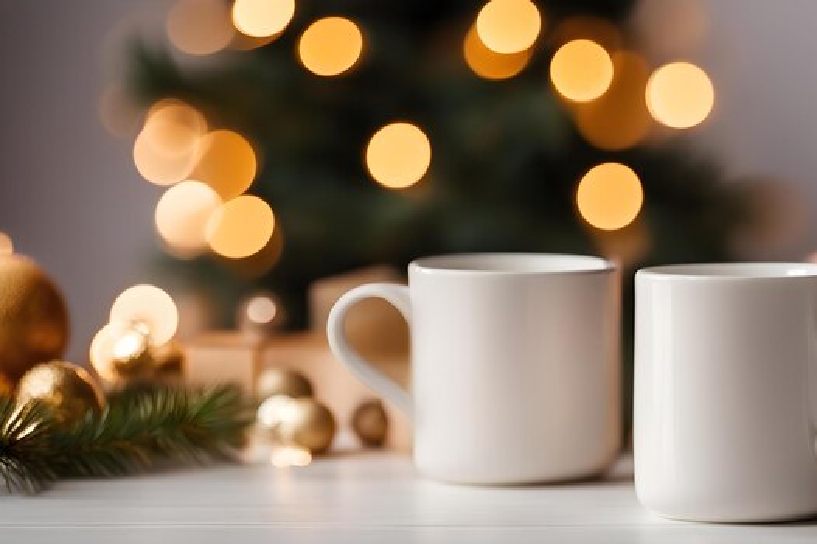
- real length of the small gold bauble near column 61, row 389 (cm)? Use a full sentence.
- Based on the photo, the length of the small gold bauble near column 61, row 389 is estimated at 3.9cm.
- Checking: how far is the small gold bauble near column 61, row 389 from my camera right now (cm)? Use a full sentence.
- As far as I can tell, the small gold bauble near column 61, row 389 is 91.8cm from the camera.
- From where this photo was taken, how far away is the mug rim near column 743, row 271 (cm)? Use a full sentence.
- In camera coordinates, the mug rim near column 743, row 271 has a depth of 85.1cm.
